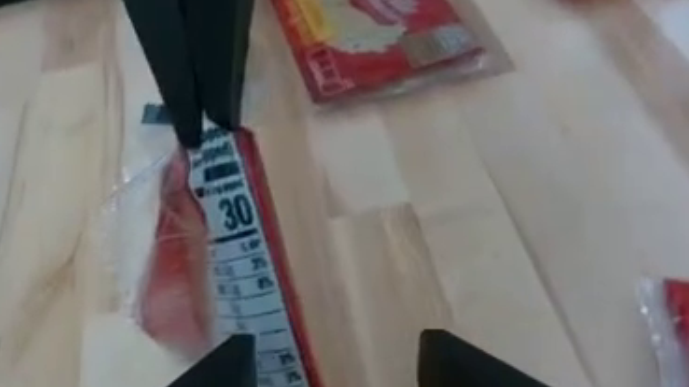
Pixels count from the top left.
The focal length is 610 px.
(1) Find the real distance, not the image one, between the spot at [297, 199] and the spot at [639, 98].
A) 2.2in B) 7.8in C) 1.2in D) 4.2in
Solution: B
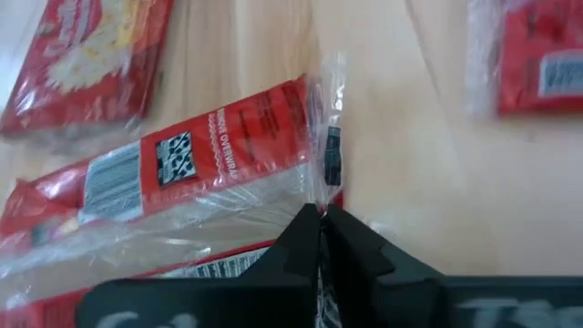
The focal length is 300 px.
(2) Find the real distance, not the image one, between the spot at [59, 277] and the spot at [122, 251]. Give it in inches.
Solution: 1.2in
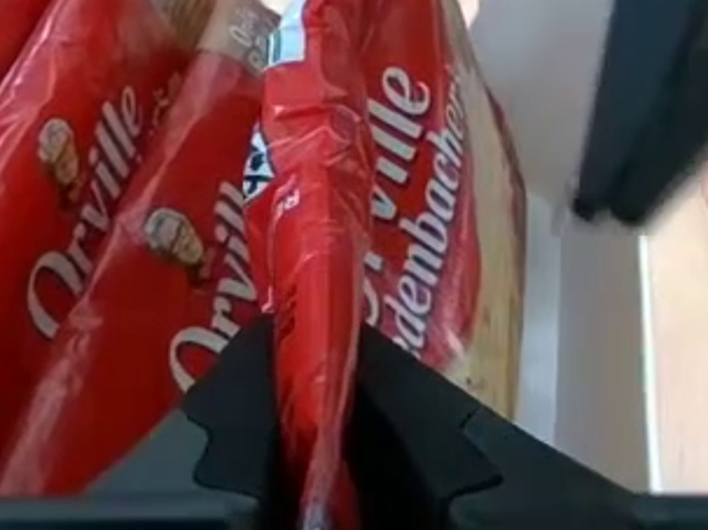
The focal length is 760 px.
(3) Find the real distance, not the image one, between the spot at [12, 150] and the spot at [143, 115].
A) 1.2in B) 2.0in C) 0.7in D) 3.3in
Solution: A
